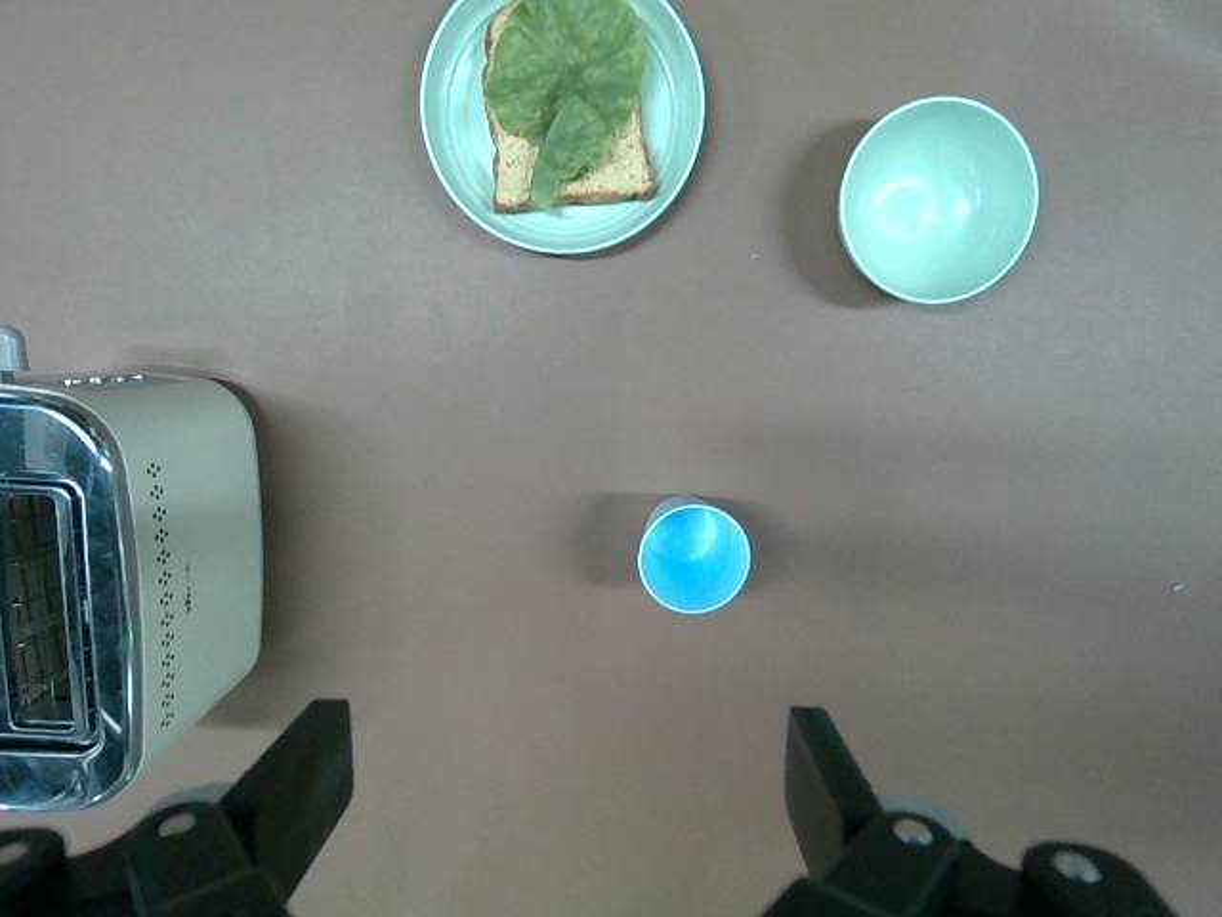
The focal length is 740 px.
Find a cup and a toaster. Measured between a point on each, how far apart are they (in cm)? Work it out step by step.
Cup: at (694, 558), depth ≈ 58.5 cm
Toaster: at (128, 469), depth ≈ 41.2 cm
Difference in the image plane ≈ 34.2 cm
Depth difference = 58.5 − 41.2 = 17.3 cm
Total distance = √(difference in the image plane² + depth difference²) = √(34.2² + 17.3²) = 38.3 cm
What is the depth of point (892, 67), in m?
0.533
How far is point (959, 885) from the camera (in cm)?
9.7
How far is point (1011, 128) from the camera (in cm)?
48.9
